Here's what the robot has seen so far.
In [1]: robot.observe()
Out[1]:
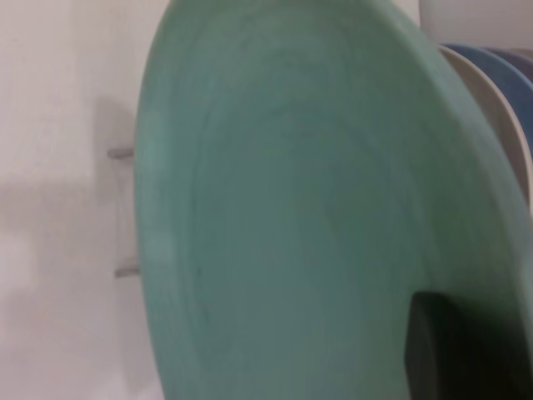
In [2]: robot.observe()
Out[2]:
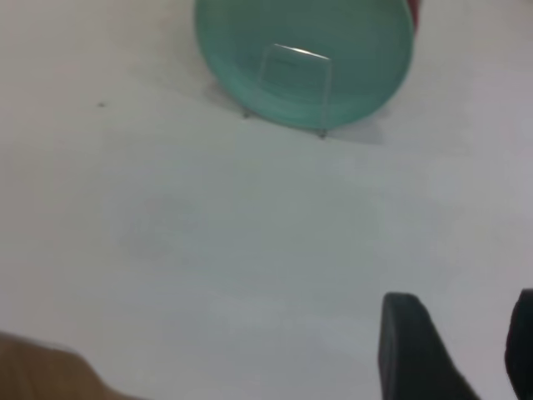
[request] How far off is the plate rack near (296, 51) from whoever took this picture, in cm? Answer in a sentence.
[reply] The distance between the lens and the plate rack near (296, 51) is 52.2 centimeters.
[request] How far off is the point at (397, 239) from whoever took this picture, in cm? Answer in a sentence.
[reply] The camera sees the point at (397, 239) at a depth of 48.7 centimeters.
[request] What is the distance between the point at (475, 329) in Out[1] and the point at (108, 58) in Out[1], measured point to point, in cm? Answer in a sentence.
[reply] A string stretched from the point at (475, 329) in Out[1] to the point at (108, 58) in Out[1] would measure 32.6 centimeters.
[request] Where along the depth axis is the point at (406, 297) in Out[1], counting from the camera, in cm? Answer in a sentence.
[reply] The z-distance from the camera to the point at (406, 297) in Out[1] is 14.5 centimeters.
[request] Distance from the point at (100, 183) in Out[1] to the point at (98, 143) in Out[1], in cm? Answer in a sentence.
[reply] The distance of the point at (98, 143) in Out[1] from the point at (100, 183) in Out[1] is about 2.8 centimeters.
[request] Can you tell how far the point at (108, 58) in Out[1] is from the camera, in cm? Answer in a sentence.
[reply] Along the camera's viewing axis, the point at (108, 58) in Out[1] is 36.5 centimeters out.
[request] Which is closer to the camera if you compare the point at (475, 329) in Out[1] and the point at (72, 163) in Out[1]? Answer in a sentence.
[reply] Comparing the point at (475, 329) in Out[1] and the point at (72, 163) in Out[1], the smaller distance from the camera belongs to the point at (475, 329) in Out[1].
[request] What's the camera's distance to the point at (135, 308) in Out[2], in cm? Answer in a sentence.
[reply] The estimated depth of the point at (135, 308) in Out[2] from the camera is 43.4 centimeters.
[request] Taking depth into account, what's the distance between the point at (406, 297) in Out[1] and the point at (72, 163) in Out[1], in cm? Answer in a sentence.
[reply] In the real scene, the point at (406, 297) in Out[1] and the point at (72, 163) in Out[1] are separated by 27.9 centimeters, point to point.
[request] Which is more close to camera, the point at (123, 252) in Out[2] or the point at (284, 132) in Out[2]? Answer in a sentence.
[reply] When the point at (123, 252) in Out[2] and the point at (284, 132) in Out[2] are compared by distance to the camera, the closer is the point at (123, 252) in Out[2].
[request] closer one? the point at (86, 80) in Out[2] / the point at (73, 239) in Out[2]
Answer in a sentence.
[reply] Measured from the camera, the closer of the point at (86, 80) in Out[2] and the point at (73, 239) in Out[2] is the point at (73, 239) in Out[2].
